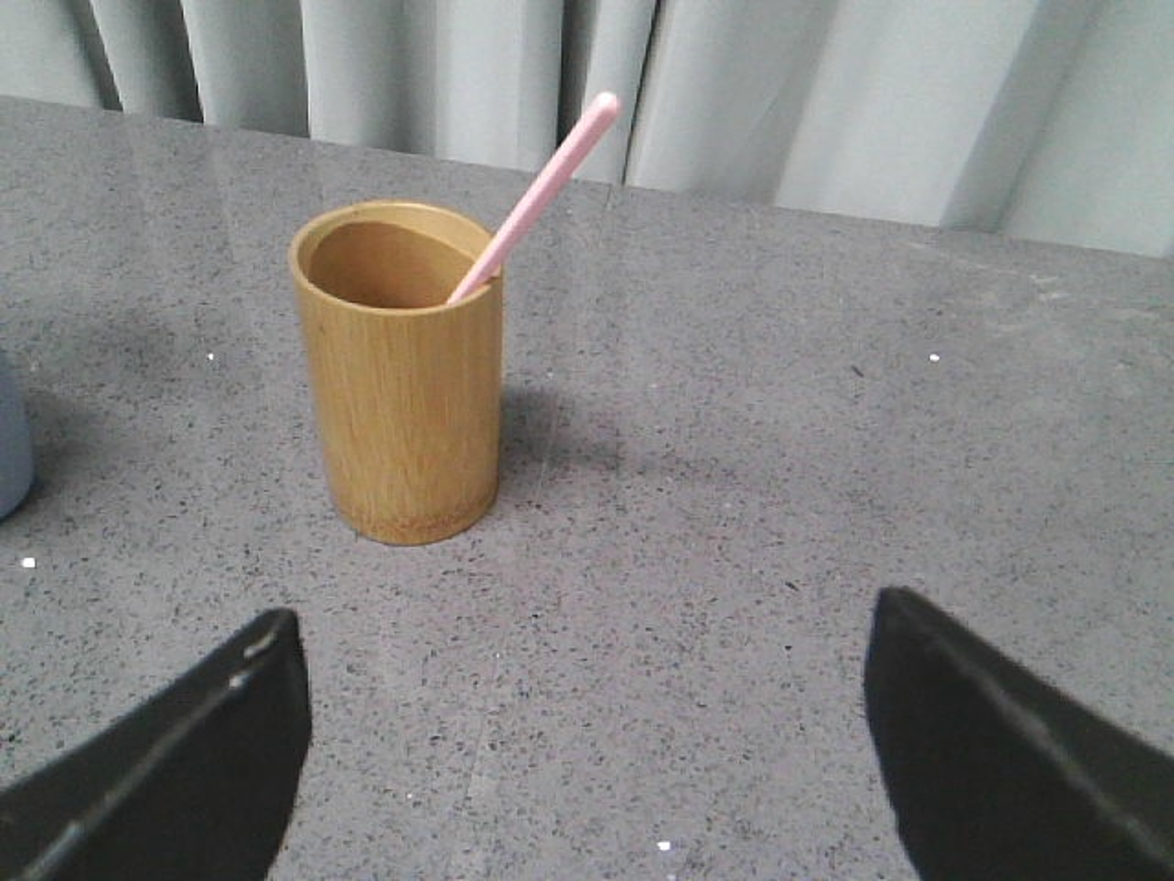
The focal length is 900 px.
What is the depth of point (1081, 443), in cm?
50.2
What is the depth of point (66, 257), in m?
0.548
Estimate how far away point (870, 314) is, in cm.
57.9
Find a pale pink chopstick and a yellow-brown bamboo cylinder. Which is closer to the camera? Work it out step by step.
Pale pink chopstick: pixel (600, 114), depth: about 27.1 cm
Yellow-brown bamboo cylinder: pixel (406, 366), depth: about 33.3 cm
Depths: 27.1 < 33.3
Answer: pale pink chopstick
